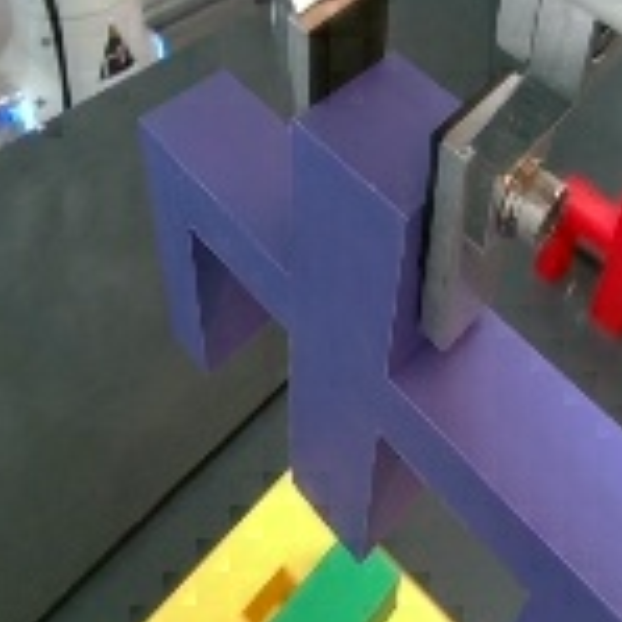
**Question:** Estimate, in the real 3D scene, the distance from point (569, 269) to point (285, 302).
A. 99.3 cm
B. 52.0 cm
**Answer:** B

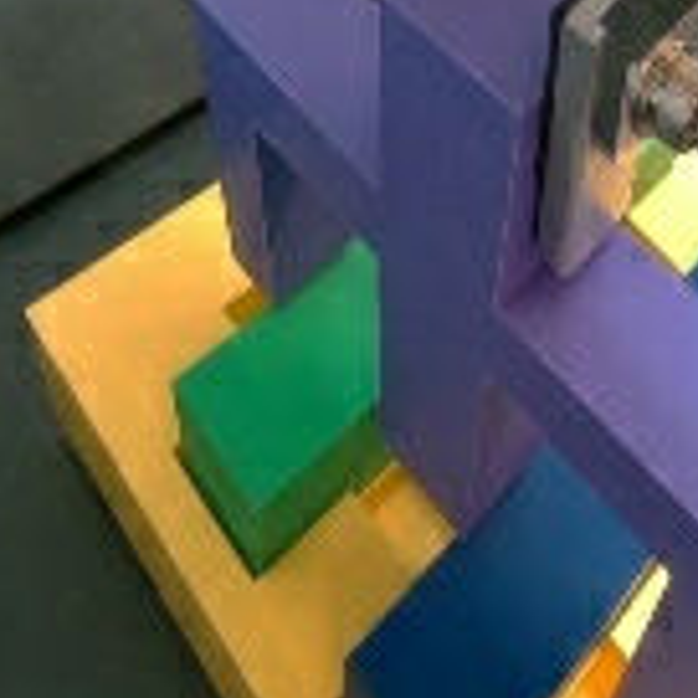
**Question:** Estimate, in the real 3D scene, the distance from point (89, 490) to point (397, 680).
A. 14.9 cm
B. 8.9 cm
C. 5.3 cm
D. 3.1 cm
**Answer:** A

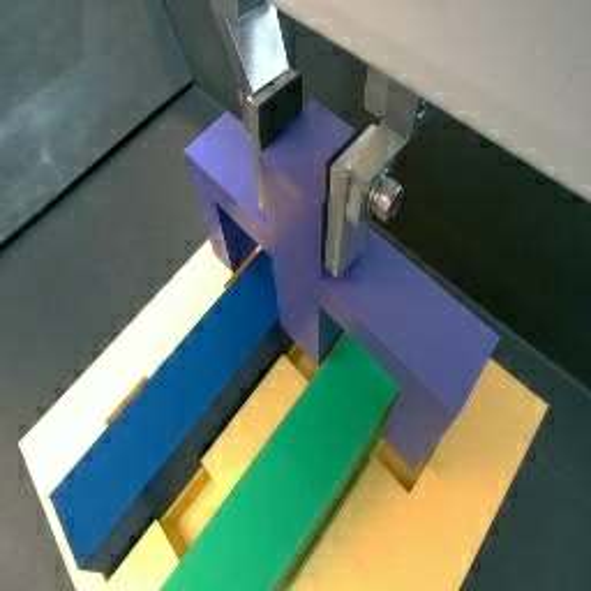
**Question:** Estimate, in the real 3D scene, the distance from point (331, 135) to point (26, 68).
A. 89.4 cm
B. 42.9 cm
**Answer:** B

